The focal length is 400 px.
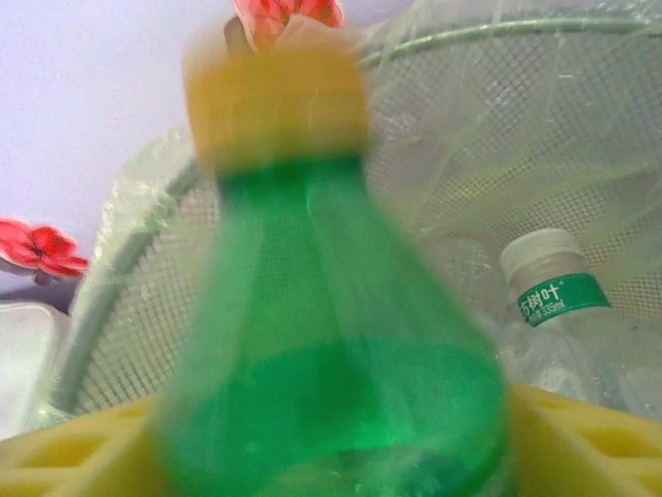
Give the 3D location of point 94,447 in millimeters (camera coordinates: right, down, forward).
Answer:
(-41, 34, 68)

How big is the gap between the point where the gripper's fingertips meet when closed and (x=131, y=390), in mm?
81

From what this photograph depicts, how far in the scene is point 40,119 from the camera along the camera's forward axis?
29.4cm

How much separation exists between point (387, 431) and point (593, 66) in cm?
14.9

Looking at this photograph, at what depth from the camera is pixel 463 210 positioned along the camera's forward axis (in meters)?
0.230

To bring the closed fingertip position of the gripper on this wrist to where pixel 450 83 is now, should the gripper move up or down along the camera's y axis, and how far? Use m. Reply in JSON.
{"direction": "up", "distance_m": 0.103}

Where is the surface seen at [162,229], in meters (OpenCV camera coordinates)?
(-0.061, -0.007, 0.142)

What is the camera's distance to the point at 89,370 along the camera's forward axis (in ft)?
0.411

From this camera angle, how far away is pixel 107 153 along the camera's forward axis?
332 mm

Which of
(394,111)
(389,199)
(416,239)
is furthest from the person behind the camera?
(416,239)

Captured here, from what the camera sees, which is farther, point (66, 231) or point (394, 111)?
point (66, 231)

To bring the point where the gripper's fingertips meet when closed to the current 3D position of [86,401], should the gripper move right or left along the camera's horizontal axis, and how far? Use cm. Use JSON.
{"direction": "left", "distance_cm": 7.7}

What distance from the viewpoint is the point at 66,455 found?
0.236ft

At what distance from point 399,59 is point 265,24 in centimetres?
17.0

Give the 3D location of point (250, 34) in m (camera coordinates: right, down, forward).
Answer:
(-0.059, -0.151, 0.282)

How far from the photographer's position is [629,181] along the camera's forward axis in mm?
172

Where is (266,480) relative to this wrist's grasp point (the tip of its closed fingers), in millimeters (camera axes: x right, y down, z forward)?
(-13, 1, -28)

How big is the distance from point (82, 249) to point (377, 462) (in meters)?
0.441

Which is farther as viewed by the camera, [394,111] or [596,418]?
[394,111]

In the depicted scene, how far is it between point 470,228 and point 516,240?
0.027m

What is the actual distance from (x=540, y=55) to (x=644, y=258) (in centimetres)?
11.6

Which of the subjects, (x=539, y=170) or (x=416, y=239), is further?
(x=416, y=239)

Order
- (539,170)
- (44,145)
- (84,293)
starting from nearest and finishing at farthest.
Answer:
(84,293), (539,170), (44,145)

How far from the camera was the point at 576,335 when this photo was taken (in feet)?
0.600

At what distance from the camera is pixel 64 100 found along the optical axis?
0.940ft

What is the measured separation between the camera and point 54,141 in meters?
0.310

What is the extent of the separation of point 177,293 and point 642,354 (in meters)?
0.209
